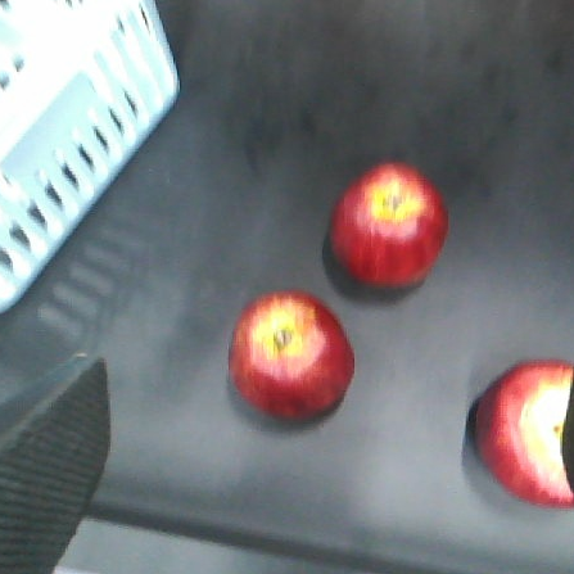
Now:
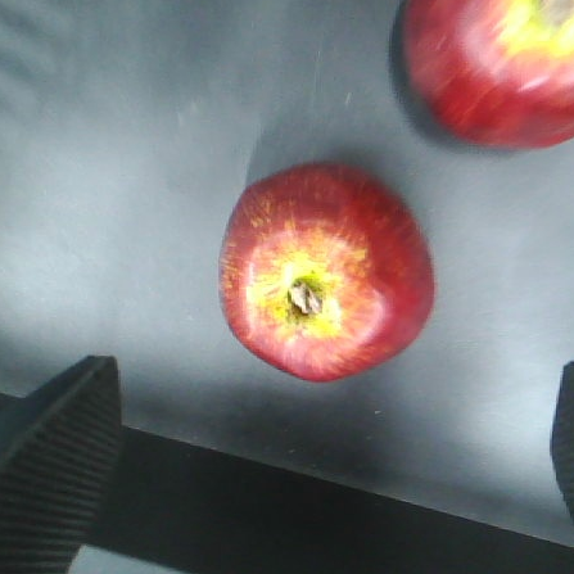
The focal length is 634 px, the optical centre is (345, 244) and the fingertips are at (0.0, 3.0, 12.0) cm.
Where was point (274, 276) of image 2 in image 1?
[267, 324]
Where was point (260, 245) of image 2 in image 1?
[260, 310]
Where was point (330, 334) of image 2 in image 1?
[297, 354]
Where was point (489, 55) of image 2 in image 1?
[367, 220]
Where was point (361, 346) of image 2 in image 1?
[313, 364]
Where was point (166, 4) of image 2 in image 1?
[198, 235]
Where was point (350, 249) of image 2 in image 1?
[307, 313]
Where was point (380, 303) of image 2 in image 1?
[323, 338]
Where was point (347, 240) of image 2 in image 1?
[305, 309]
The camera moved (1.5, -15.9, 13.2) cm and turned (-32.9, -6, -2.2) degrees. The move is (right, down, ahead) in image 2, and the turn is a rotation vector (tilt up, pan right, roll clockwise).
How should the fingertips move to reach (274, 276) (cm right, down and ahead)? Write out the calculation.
In image 1: (267, 324)
Lens distortion: small
Without the rotation = (267, 324) rotated by (32.9, 6, 2.2) degrees = (336, -63)
Shift in y = -63 - 276 = -339 px
Pixels from centre = -63 - 244 = -307 px
Depth = (focal length · move down - pixels from centre · move ahead) / shift = (634 · (-15.9) - (-307) · 13.2) / (-339) = (-10080.6 - (-4052.4)) / (-339) = -6028.2 / (-339) = 17.8 cm
Right of the camera = (x - centre x) · depth / focal length = (274 - 345) · 17.8 / 634 = -2.0 cm
Down from the camera = (y - centre y) · depth / focal length = (276 - 244) · 17.8 / 634 = 0.9 cm
Offset = (right, down, depth) - fingertips = (-2.0, 0.9, 17.8) - (0.0, 3.0, 12.0) = (-2.0, -2.1, 5.8) cm
Would closing now pinch that exact spot? no
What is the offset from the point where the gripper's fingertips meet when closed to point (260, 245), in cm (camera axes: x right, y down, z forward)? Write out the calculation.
In image 1: (260, 310)
Lens distortion: small
Without the rotation = (260, 310) rotated by (32.9, 6, 2.2) degrees = (328, -80)
Shift in y = -80 - 245 = -325 px
Pixels from centre = -80 - 244 = -324 px
Depth = (focal length · move down - pixels from centre · move ahead) / shift = (634 · (-15.9) - (-324) · 13.2) / (-325) = (-10080.6 - (-4276.8)) / (-325) = -5803.8 / (-325) = 17.9 cm
Right of the camera = (x - centre x) · depth / focal length = (260 - 345) · 17.9 / 634 = -2.4 cm
Down from the camera = (y - centre y) · depth / focal length = (245 - 244) · 17.9 / 634 = 0.0 cm
Offset = (right, down, depth) - fingertips = (-2.4, 0.0, 17.9) - (0.0, 3.0, 12.0) = (-2.4, -3.0, 5.9) cm
Would closing now pinch that exact spot? no
